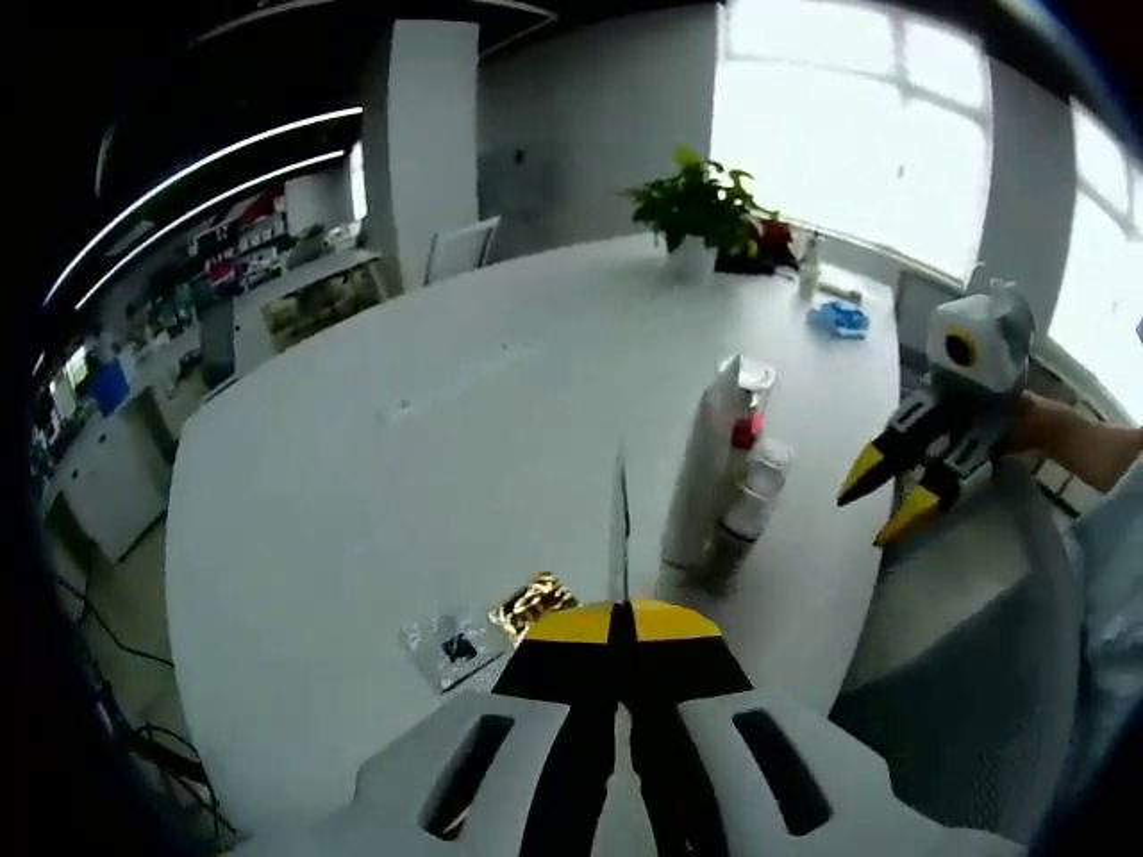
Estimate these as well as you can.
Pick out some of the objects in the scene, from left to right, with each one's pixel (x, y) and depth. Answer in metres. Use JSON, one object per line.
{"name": "clear plastic packet", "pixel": [450, 645], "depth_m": 0.237}
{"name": "white chair", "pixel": [467, 249], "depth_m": 1.116}
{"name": "gold foil packet", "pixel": [543, 595], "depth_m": 0.276}
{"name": "green potted plant", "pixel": [702, 211], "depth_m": 0.814}
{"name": "white bottle", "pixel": [752, 504], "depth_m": 0.210}
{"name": "white bottle", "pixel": [809, 263], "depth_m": 1.362}
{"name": "blue plastic package", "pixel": [838, 318], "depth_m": 0.682}

